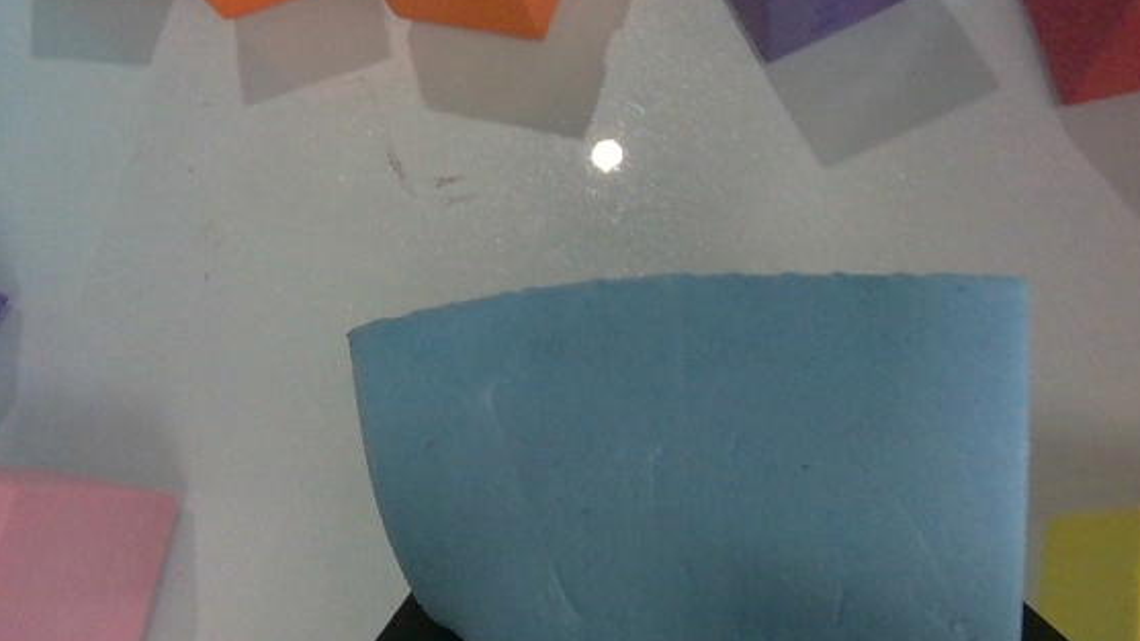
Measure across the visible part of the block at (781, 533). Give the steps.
Physical size ≈ 5.4 cm
Edge pixels: (387, 533), (1024, 533)
Size in pixels = 1024 - 387 = 637 px
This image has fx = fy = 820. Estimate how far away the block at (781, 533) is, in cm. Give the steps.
Depth = focal length × physical size / size in pixels = 820 × 5.4 / 637 = 7.0 cm
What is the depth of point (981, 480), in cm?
6.4
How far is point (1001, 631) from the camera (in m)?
0.064
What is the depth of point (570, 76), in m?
0.283
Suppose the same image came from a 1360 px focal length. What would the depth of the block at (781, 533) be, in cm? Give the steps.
Depth = focal length × physical size / size in pixels = 1360 × 5.4 / 637 = 11.5 cm
